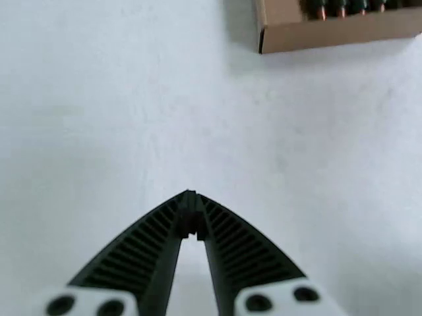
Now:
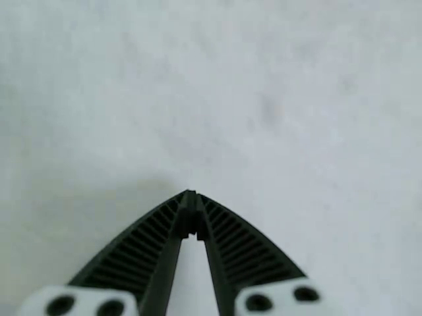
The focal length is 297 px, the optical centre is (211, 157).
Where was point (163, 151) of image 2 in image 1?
[226, 188]
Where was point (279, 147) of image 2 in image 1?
[286, 184]
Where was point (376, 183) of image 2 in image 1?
[338, 200]
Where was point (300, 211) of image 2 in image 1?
[298, 217]
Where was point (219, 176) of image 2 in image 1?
[255, 200]
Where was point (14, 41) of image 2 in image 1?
[146, 135]
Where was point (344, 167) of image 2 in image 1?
[321, 193]
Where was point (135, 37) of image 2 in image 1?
[207, 129]
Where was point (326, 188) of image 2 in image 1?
[311, 204]
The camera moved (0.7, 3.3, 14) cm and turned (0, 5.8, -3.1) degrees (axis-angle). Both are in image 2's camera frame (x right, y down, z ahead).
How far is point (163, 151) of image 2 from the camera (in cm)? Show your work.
Match in image 1: (226, 188)
Lens distortion: small
Corrected for the turn = (226, 188) rotated by (0, -5.8, 3.1) degrees = (194, 188)
Parallax in y = 188 - 151 = 37 px
Pixels from centre = 188 - 157 = 31 px
Depth = (focal length * move down - pixels from centre * move ahead) / parallax = (297 * 3.3 - 31 * 14) / 37 = (980.1 - 434) / 37 = 546.1 / 37 = 14.8 cm
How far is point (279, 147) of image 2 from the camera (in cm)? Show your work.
Match in image 1: (286, 184)
Lens distortion: small
Corrected for the turn = (286, 184) rotated by (0, -5.8, 3.1) degrees = (253, 187)
Parallax in y = 187 - 147 = 40 px
Pixels from centre = 187 - 157 = 30 px
Depth = (focal length * move down - pixels from centre * move ahead) / parallax = (297 * 3.3 - 30 * 14) / 40 = (980.1 - 420) / 40 = 560.1 / 40 = 14.0 cm
